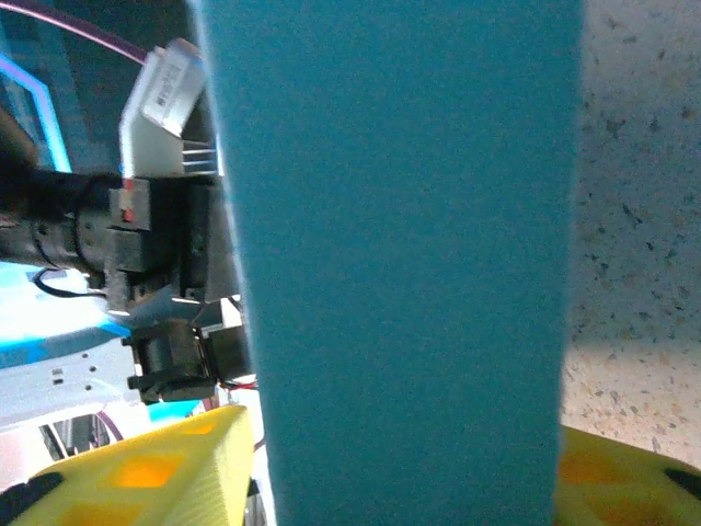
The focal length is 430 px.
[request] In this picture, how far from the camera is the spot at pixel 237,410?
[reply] Roughly 3.4 in.
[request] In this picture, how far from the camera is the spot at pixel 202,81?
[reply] Roughly 7.9 in.
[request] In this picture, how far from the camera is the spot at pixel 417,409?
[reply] Roughly 2.1 in.
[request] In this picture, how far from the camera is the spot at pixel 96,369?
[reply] Roughly 16.8 in.
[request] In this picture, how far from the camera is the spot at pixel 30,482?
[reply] Roughly 2.5 in.
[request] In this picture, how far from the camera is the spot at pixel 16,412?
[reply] Roughly 15.4 in.
